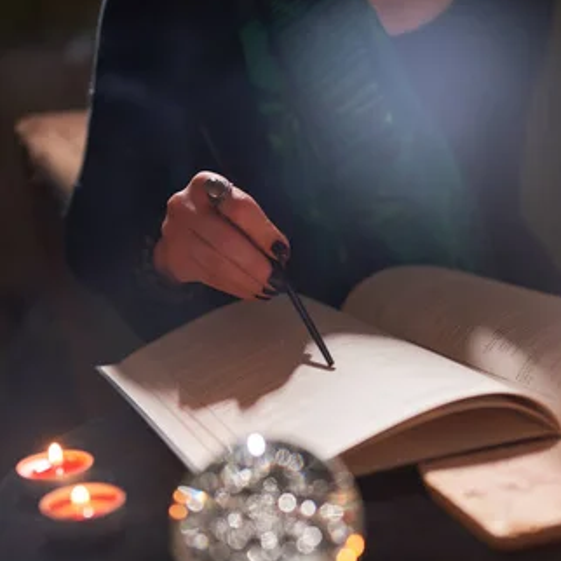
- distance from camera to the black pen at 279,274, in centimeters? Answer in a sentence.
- From where the picture was taken, the black pen at 279,274 is about 84.4 cm away.
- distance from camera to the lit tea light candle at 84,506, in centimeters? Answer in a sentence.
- From where the picture was taken, the lit tea light candle at 84,506 is about 72.0 cm away.
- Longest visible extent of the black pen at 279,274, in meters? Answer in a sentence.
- Physically, the black pen at 279,274 is about 0.122 m in length.
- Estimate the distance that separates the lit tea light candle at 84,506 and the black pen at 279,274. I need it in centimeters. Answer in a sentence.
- distance from the lit tea light candle at 84,506 to the black pen at 279,274 is roughly 19.5 cm
